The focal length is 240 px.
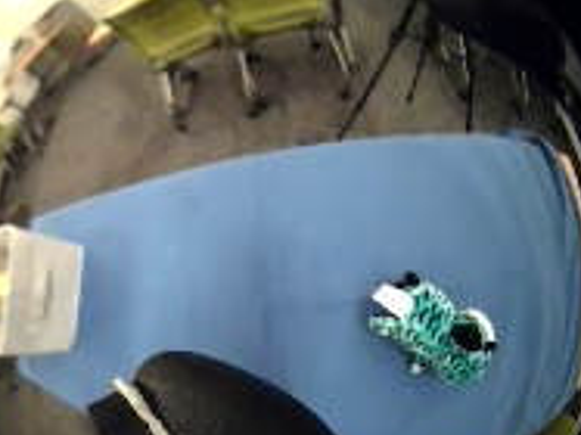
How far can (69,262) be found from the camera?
31.2cm

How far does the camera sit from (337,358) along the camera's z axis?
0.288m

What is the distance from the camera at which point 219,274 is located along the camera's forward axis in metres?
0.318

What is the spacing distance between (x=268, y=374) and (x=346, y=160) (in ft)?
0.973

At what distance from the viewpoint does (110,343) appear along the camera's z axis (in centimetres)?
28.6

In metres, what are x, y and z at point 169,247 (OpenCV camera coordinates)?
(-0.176, 0.045, 0.330)

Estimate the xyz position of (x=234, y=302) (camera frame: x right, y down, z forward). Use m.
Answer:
(-0.067, 0.113, 0.307)

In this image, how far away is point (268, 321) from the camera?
30.2 centimetres

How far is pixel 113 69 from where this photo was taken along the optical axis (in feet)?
5.095

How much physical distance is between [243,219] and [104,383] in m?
0.368

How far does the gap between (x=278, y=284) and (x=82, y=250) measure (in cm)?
36.9

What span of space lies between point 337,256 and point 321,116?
1013 mm

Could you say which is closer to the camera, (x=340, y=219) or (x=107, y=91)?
(x=340, y=219)

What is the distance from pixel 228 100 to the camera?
50.06 inches

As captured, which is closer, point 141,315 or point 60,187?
point 141,315

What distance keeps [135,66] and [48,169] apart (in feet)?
3.970

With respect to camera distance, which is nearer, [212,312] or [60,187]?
[212,312]

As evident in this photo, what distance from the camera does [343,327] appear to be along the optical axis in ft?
0.978

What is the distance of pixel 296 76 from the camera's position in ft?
4.138

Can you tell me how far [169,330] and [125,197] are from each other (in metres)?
0.249

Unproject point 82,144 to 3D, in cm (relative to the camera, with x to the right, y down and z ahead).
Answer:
(-152.0, -63.0, 133.6)
